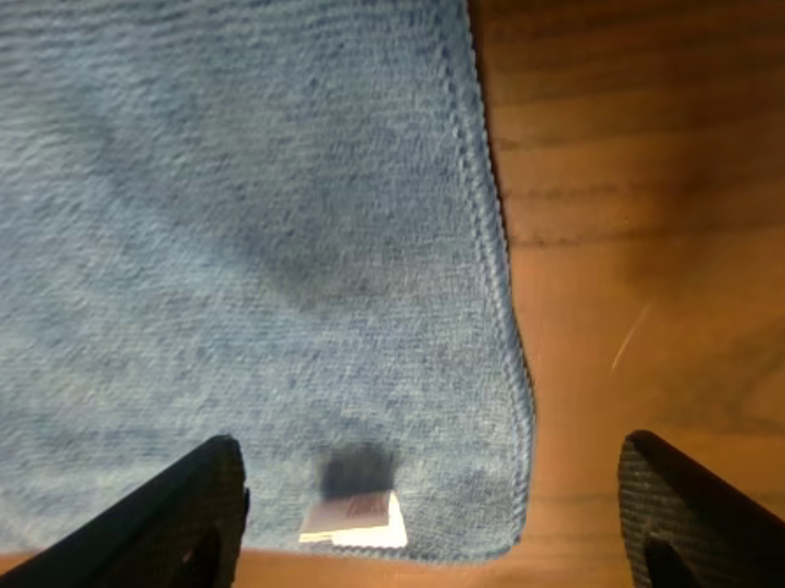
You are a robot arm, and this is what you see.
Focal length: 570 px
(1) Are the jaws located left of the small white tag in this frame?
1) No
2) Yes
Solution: 1)
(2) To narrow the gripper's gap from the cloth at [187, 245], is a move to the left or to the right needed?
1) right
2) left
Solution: 2)
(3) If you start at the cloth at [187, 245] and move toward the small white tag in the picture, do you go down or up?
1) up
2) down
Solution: 2)
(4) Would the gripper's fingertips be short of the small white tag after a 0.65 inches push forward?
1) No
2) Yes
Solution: 2)
